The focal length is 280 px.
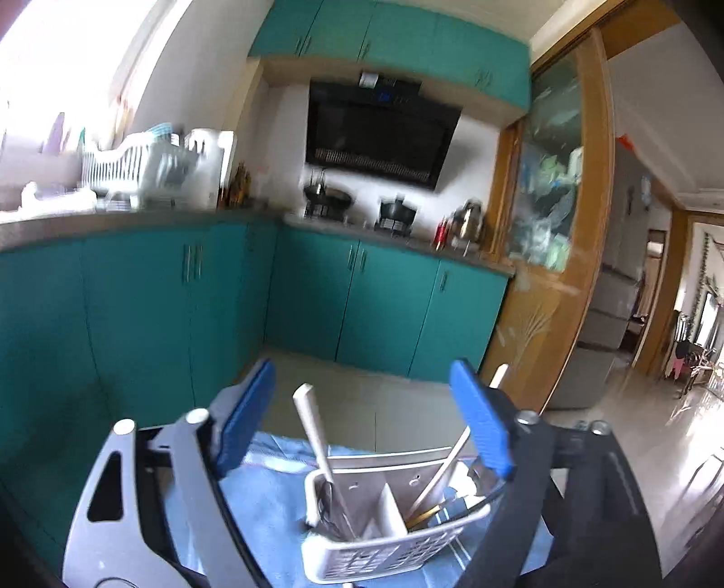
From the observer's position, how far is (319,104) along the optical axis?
1.393m

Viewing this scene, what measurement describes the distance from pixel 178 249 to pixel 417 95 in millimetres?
1447

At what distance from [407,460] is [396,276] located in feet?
3.997

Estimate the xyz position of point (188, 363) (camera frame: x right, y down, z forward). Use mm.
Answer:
(-544, 240, 728)

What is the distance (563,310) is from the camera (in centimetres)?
91.3

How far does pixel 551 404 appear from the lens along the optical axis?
53.55 inches

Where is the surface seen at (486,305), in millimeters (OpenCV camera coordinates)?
(683, 99, 1422)

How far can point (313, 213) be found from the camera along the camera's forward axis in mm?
1546

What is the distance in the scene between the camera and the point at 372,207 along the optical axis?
5.943ft

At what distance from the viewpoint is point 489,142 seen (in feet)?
5.596

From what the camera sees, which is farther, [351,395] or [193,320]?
[351,395]

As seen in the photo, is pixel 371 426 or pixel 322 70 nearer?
pixel 371 426

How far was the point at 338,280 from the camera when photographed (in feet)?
4.655

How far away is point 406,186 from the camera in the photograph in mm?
1785

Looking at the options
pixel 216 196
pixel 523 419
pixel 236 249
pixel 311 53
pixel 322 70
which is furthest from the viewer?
pixel 322 70

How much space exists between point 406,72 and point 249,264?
4.498ft

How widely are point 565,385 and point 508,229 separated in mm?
1066

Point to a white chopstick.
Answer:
(312,433)
